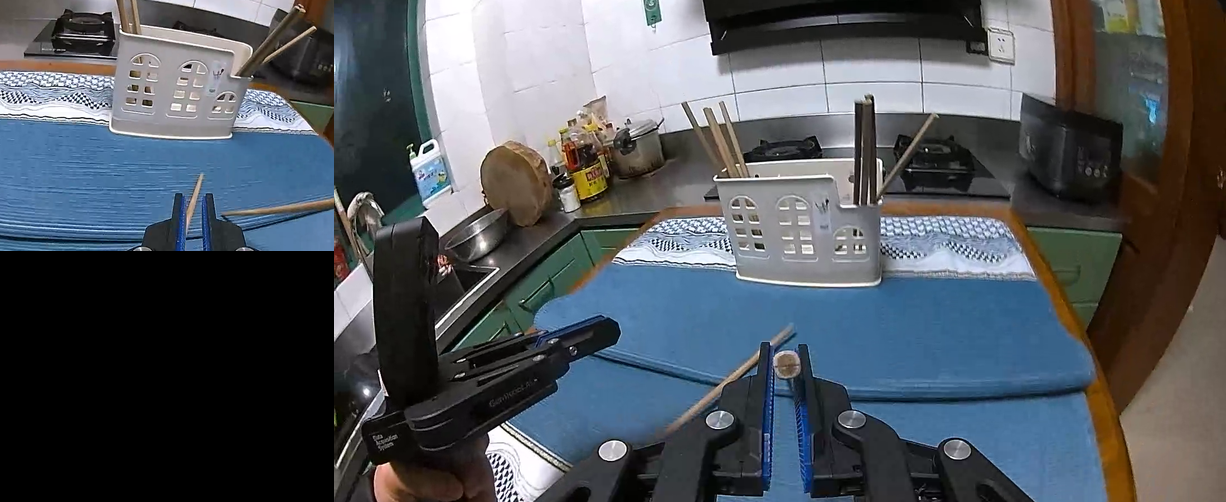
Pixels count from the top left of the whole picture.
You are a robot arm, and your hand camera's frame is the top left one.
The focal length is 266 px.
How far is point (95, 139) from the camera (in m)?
0.340
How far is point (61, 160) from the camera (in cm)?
28.9
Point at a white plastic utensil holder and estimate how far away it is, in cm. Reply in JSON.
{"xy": [165, 88], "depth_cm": 33.9}
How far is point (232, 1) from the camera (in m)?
1.124
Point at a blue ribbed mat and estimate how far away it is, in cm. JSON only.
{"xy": [42, 166], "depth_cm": 27.1}
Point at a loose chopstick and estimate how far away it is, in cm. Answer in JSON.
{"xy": [196, 188], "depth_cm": 31.4}
